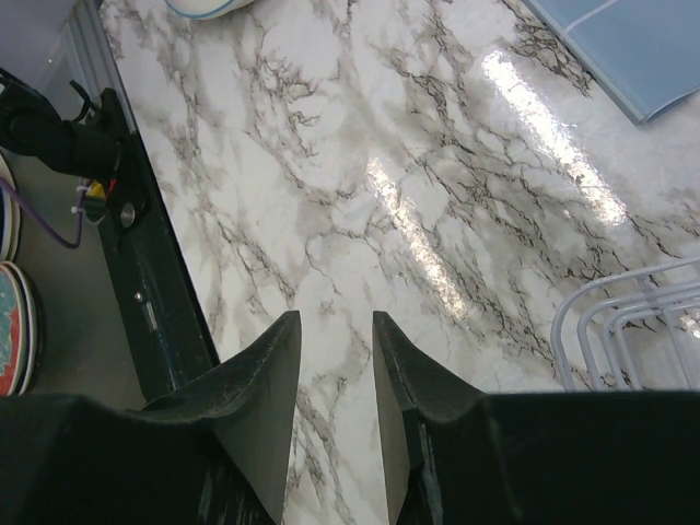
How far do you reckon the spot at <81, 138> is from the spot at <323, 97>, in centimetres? 31.2 cm
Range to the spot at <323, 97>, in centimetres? 36.7 cm
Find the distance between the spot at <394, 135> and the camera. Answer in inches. 12.8 in
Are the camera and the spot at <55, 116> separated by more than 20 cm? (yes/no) yes
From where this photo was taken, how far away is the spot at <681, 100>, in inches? 9.0 in
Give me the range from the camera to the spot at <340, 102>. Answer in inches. 14.0 in
